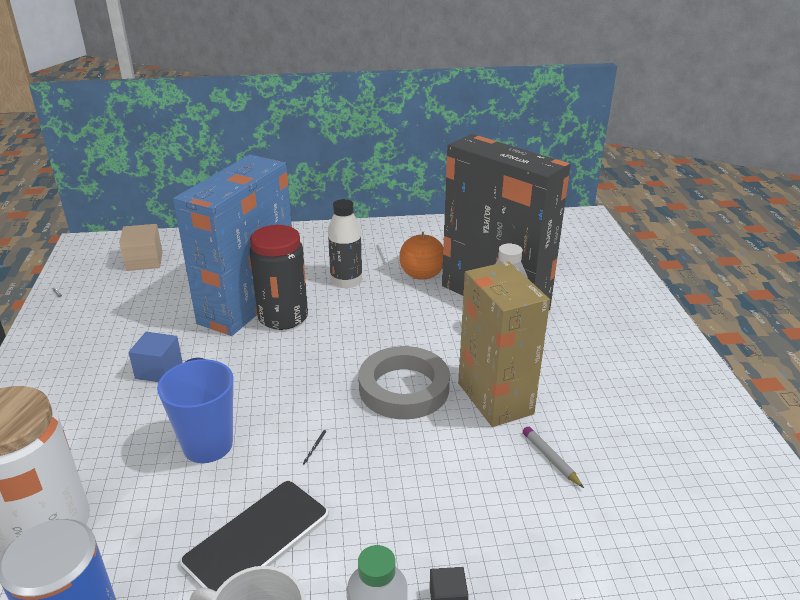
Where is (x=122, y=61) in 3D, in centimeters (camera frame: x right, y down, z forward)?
(-101.0, -86.8, 269.2)

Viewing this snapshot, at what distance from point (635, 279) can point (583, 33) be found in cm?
223.7

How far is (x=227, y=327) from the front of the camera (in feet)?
3.349

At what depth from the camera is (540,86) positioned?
51.12 inches

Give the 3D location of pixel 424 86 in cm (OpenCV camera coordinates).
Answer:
(4.2, -36.8, 127.4)

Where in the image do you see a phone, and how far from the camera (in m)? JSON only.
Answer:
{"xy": [255, 535], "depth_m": 0.737}

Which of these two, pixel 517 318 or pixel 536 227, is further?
pixel 536 227

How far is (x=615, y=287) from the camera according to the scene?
1134mm

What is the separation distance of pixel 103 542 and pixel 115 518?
0.099 feet

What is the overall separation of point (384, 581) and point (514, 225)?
0.544 meters

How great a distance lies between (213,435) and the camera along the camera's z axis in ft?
2.641

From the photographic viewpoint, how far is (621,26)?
9.827 feet

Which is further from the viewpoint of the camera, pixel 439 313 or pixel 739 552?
pixel 439 313

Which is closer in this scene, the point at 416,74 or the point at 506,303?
the point at 506,303

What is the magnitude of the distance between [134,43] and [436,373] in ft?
12.895

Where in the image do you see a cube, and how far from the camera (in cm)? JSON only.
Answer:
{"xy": [154, 356], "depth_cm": 92.0}

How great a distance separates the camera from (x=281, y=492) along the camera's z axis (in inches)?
30.84

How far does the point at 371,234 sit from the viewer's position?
1273mm

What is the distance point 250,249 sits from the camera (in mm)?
996
